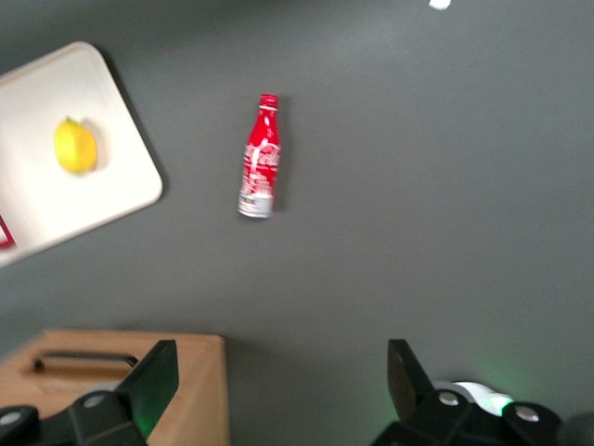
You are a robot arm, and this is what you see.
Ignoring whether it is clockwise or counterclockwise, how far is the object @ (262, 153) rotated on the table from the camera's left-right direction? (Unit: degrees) 82
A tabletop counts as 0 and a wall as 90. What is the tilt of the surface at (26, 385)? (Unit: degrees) 90
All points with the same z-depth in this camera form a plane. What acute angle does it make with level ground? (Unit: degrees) 13
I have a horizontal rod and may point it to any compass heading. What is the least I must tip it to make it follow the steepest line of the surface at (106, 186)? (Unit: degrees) 1
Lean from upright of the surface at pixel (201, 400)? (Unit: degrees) 1
